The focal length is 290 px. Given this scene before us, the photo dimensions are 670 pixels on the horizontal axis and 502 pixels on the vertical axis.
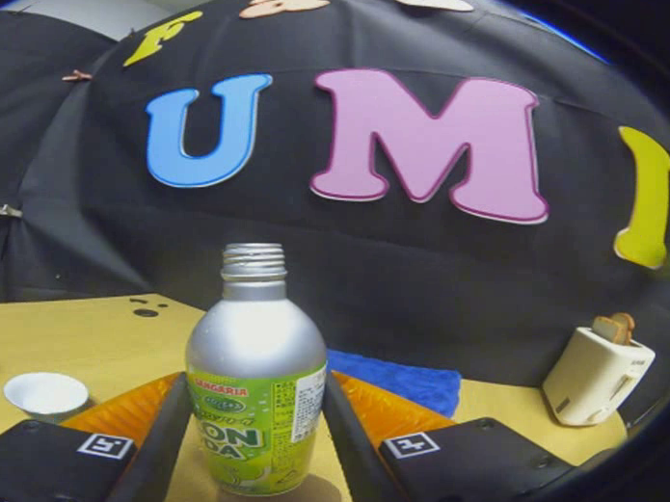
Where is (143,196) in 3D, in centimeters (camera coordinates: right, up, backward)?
(-44.5, 16.6, -57.8)

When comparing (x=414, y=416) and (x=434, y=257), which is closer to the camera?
(x=414, y=416)

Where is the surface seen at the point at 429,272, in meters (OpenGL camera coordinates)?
(0.171, -0.037, -0.494)

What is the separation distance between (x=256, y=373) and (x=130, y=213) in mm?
681

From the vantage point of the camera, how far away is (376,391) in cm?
12.1

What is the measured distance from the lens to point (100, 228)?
21.27 inches

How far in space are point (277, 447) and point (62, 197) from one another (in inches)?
30.03

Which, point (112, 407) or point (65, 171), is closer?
point (112, 407)

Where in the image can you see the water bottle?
(254, 393)

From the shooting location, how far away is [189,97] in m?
0.54

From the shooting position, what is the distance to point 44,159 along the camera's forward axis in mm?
392

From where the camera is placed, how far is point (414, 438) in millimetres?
74

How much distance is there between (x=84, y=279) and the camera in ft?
1.73

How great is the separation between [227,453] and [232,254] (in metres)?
0.11

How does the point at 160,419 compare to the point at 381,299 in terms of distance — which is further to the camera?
the point at 381,299

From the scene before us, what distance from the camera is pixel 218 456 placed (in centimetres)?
9.8

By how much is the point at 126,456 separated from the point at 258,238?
50.9cm

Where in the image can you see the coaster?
[281, 501]

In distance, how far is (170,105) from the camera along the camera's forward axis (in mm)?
521
